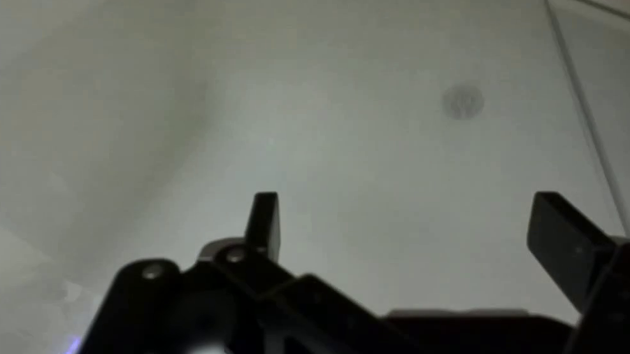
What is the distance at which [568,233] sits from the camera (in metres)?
0.14

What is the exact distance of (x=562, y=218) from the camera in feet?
0.47

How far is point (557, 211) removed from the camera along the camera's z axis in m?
0.15

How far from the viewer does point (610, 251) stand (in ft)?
0.41

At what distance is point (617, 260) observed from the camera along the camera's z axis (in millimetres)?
116

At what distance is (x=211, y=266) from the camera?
0.372 feet

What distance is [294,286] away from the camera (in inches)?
3.84
